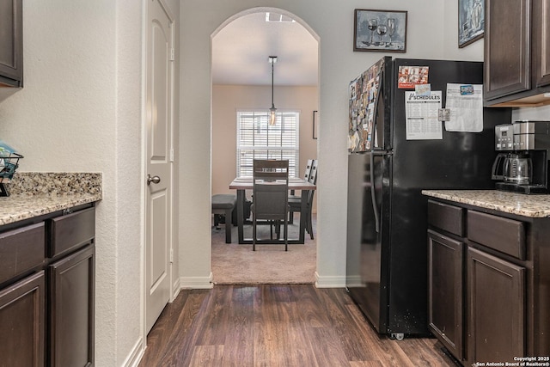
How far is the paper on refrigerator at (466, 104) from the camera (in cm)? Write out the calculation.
Opposite edges: (463, 83), (463, 132)
Physical size ≈ 28.4 cm
Size in pixels = 132 - 83 = 49 px
Focal length ≈ 360 px
Depth = focal length * physical size / size in pixels = 360 * 28.4 / 49 = 208.7 cm
